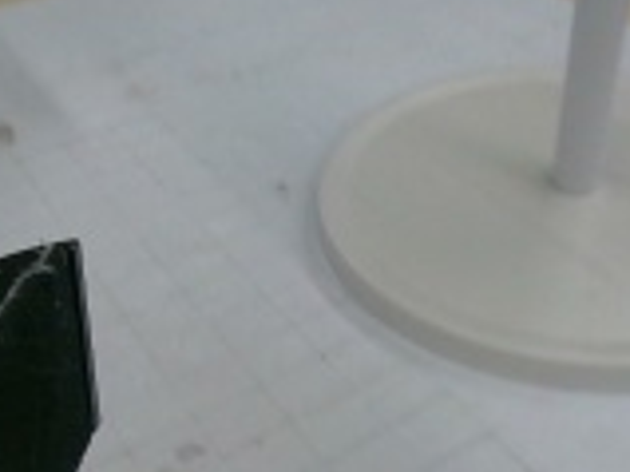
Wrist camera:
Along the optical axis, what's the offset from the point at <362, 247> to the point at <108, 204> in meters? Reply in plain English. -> Roughly 0.057 metres farther from the camera.
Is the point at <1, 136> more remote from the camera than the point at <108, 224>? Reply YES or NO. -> YES
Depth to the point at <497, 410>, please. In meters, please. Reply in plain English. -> That's 0.265 metres.
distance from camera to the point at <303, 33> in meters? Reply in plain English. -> Close to 0.502 metres.
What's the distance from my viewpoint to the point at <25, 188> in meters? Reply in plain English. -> Approximately 0.386 metres.
